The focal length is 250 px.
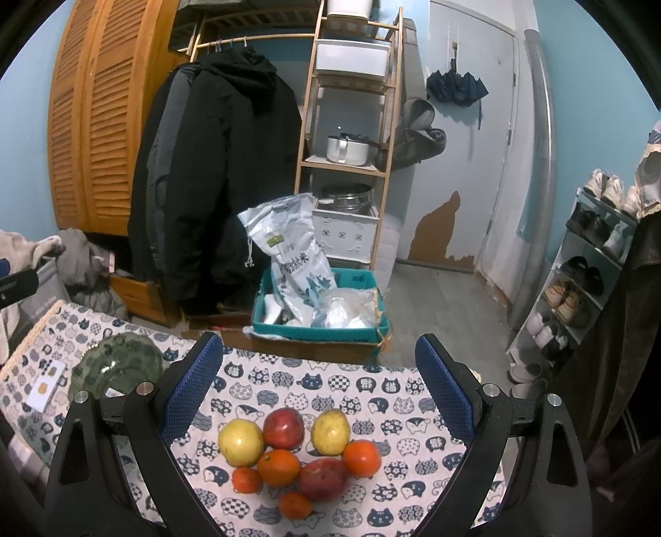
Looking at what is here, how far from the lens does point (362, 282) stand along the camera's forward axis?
0.851 meters

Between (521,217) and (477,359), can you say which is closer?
(477,359)

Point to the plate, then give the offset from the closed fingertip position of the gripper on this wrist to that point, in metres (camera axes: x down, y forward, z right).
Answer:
(116, 364), offset (0.178, 0.271, -0.451)

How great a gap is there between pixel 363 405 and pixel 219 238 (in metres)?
0.599

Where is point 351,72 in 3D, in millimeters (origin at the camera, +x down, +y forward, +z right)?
(-587, 603, 96)

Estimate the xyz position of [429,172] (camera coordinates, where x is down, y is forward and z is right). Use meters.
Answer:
(-0.609, 1.443, 0.704)

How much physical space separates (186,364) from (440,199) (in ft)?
5.727

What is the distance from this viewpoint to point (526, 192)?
3.935 ft

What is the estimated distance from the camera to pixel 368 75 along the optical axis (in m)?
0.601

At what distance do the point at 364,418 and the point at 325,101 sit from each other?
109.9cm

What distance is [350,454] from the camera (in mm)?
297

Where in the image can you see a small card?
(46, 386)

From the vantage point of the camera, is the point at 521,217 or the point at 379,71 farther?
the point at 521,217

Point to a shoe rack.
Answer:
(591, 264)

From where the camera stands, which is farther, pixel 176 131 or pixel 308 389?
pixel 176 131

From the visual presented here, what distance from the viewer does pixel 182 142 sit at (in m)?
0.547

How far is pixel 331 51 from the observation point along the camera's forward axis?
556 millimetres

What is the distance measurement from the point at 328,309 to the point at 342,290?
2.53 inches

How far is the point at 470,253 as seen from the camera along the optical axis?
168.6 centimetres

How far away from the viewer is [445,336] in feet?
3.733
